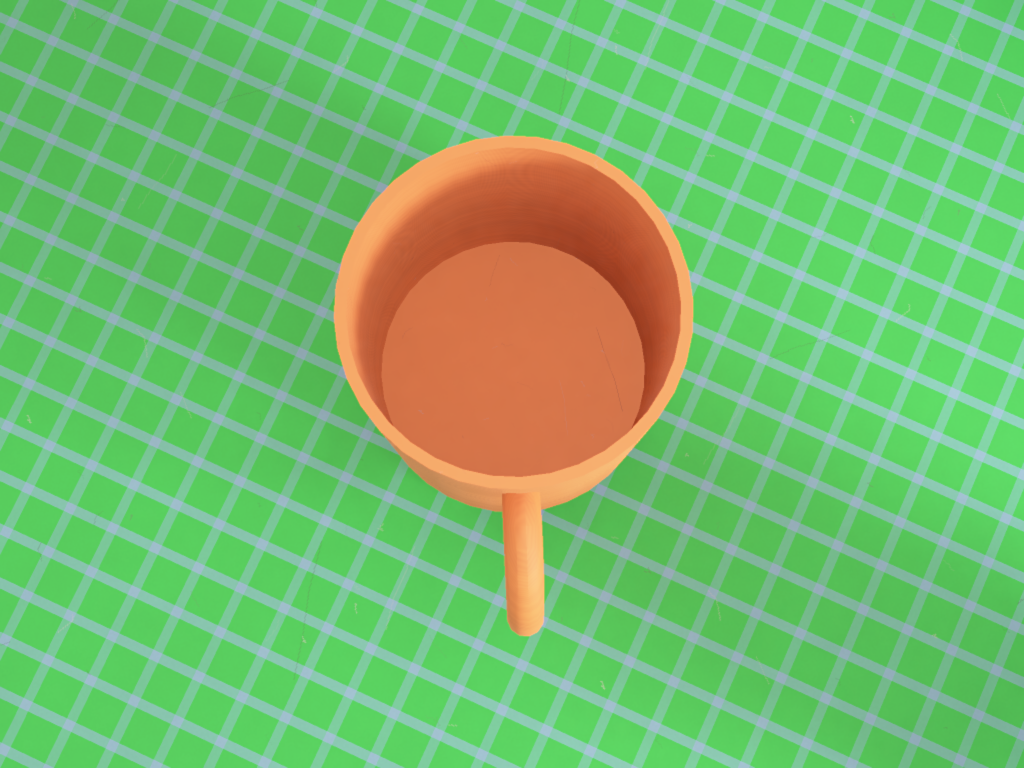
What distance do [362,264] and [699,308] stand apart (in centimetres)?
13.6

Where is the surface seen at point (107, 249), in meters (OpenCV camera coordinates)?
(-0.130, -0.043, 0.482)

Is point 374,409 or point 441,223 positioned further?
point 441,223

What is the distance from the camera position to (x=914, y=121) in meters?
0.488

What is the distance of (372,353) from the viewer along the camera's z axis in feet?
1.445

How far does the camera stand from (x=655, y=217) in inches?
14.74

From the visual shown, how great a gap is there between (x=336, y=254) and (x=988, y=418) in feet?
0.701

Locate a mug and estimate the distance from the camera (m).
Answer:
(514, 330), 0.474 m

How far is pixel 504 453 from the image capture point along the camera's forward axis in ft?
1.539

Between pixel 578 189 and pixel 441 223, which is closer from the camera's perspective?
pixel 578 189

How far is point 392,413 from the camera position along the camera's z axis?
471mm

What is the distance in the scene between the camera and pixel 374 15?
493 mm

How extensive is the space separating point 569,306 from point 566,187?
0.077 m

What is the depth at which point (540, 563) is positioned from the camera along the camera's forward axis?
38.0 cm

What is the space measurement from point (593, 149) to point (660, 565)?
0.444 ft

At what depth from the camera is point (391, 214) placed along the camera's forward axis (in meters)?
0.385

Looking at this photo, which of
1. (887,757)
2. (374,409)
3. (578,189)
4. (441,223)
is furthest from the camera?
(887,757)

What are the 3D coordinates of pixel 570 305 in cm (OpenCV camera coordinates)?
(1.9, -2.5, 47.5)
